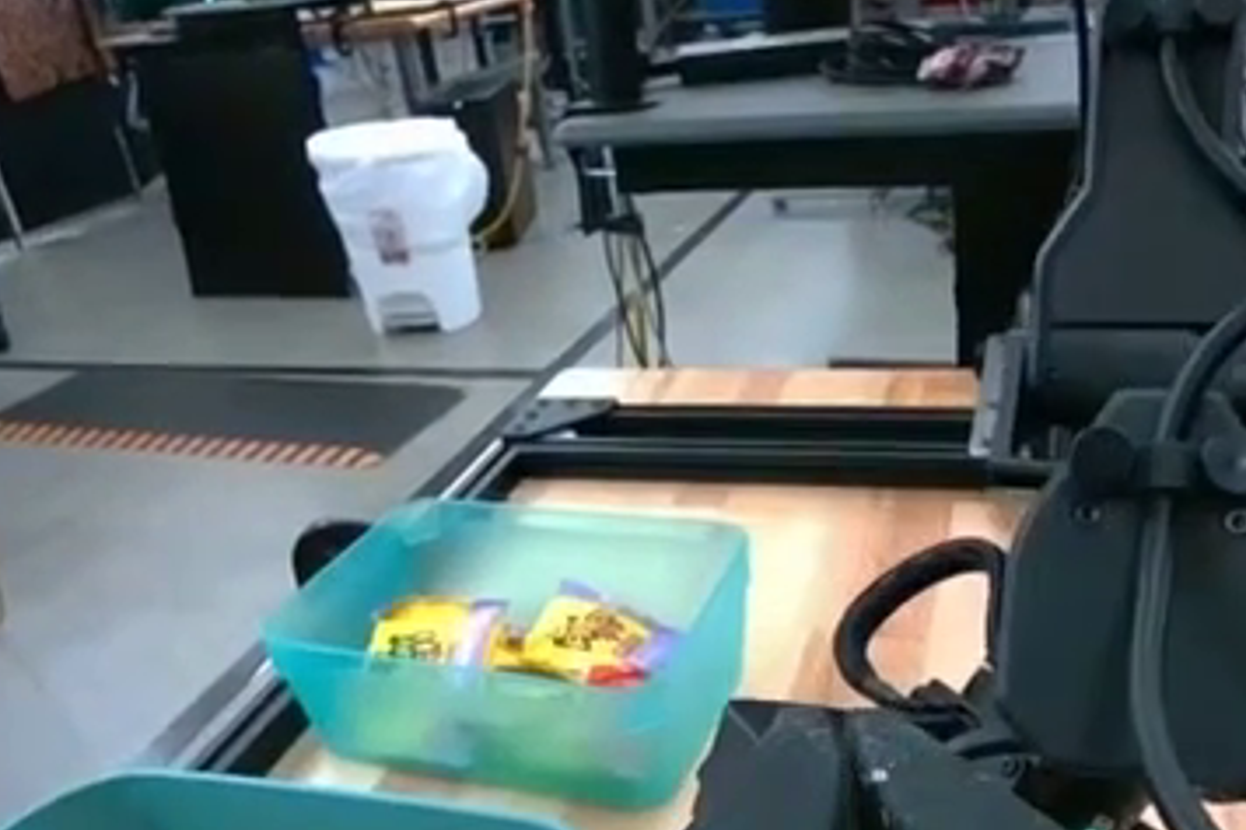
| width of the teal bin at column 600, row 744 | 20.1 centimetres |
